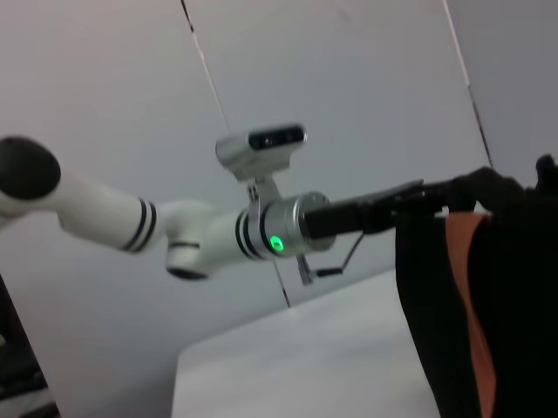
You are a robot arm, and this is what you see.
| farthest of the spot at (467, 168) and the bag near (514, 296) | spot at (467, 168) |
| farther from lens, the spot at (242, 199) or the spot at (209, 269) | spot at (242, 199) |
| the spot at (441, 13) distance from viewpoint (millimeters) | 880 |
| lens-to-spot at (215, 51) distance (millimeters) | 827 |
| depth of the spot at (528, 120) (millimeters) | 816 |
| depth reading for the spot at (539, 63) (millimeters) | 770 |
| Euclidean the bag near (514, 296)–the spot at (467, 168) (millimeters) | 657 |
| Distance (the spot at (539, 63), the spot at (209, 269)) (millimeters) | 559 |
